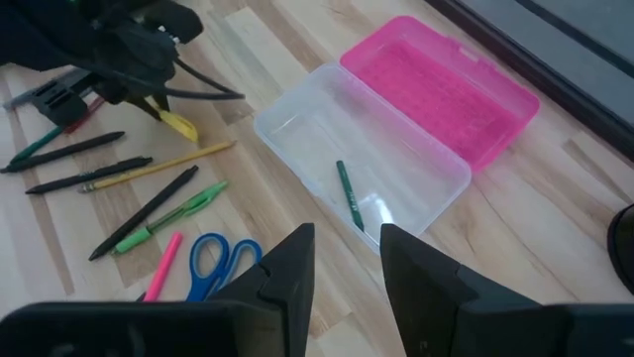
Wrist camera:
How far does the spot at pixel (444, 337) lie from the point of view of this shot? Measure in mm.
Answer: I'd say 64 millimetres.
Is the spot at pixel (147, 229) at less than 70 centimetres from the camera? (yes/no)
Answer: yes
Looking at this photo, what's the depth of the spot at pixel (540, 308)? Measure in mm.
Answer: Approximately 40 millimetres.
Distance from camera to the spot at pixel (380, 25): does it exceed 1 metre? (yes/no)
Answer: no
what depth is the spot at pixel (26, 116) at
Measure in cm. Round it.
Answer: About 42 centimetres from the camera.
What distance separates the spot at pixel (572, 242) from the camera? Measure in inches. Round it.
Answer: I'd estimate 13 inches.
